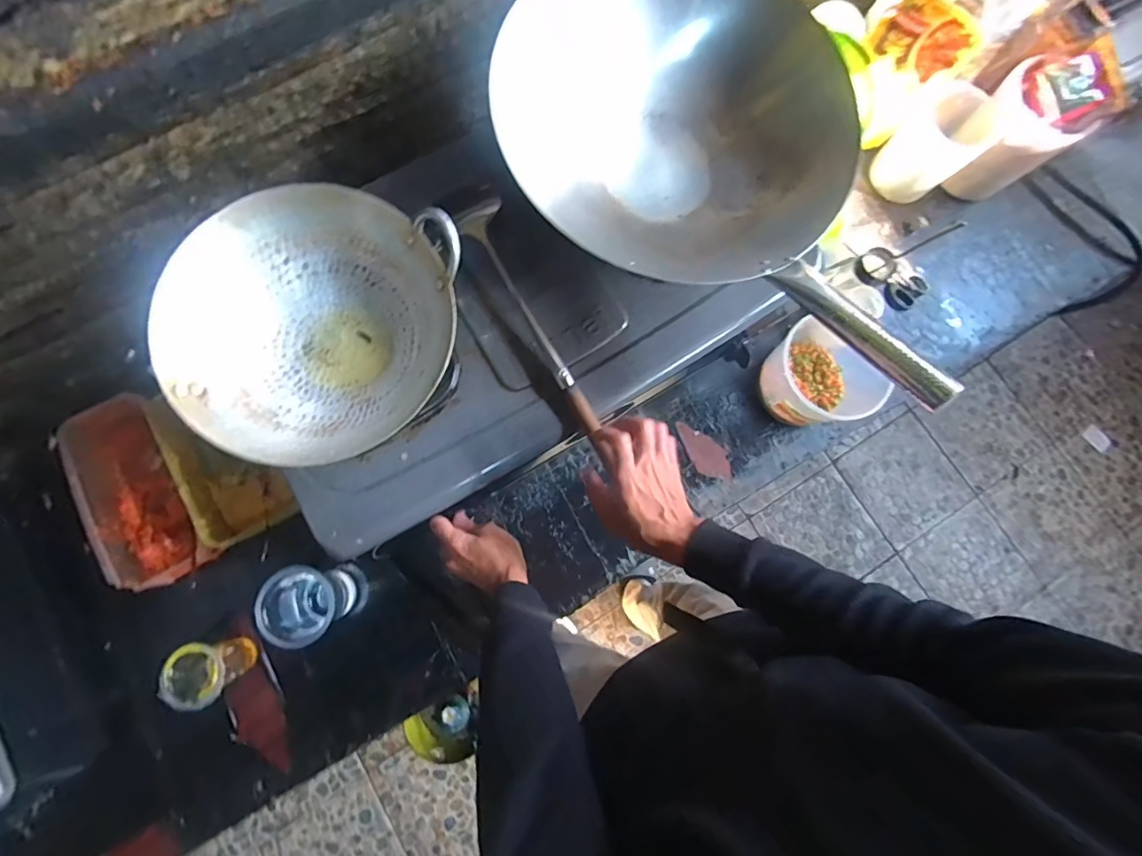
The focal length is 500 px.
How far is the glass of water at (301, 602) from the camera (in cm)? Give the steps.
Opposite edges: (254, 600), (363, 600)
True size ≈ 14.1 cm
Size in pixels = 363 − 254 = 109 px
Depth = focal length × true size ÷ size in pixels = 500 × 14.1 ÷ 109 = 64.7 cm
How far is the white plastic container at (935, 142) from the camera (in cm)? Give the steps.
Opposite edges: (878, 194), (990, 96)
True size ≈ 23.2 cm
Size in pixels = √((990 − 878)² + (194 − 96)²) = 149 px
Depth = focal length × true size ÷ size in pixels = 500 × 23.2 ÷ 149 = 77.9 cm
